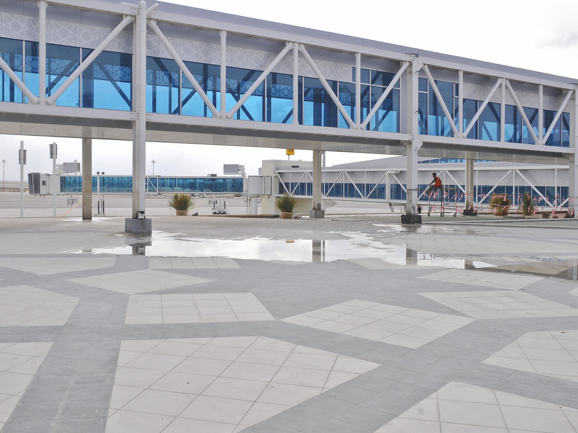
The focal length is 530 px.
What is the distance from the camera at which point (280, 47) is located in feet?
74.5

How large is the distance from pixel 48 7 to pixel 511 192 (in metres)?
41.7

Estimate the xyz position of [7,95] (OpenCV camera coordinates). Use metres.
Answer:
(-9.67, -4.17, 17.78)

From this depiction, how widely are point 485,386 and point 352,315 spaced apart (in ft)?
8.66

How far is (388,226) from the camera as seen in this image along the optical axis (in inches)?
949

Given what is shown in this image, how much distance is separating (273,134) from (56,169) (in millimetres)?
15668

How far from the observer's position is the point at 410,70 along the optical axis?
85.4ft

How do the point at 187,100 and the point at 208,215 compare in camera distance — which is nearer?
the point at 187,100

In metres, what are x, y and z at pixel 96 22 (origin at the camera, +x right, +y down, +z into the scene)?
(-6.95, -7.02, 18.87)

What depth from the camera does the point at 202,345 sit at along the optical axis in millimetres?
5682

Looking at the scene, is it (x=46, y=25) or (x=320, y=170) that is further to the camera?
(x=320, y=170)

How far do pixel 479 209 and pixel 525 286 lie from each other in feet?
126

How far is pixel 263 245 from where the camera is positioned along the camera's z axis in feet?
50.8

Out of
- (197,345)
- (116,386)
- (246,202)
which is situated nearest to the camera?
(116,386)

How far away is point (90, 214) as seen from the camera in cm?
2527

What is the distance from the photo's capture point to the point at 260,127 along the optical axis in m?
21.9

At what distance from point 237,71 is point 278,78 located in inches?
79.7

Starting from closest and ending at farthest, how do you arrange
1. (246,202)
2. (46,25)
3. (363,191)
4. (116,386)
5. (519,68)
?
(116,386) < (46,25) < (519,68) < (246,202) < (363,191)

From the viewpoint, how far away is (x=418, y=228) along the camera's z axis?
22.8 m

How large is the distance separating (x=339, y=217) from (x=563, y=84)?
15345 millimetres

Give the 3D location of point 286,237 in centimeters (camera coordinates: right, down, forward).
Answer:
(-8, 71, 1799)

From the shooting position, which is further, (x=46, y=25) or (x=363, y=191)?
(x=363, y=191)

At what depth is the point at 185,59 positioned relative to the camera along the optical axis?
2078cm
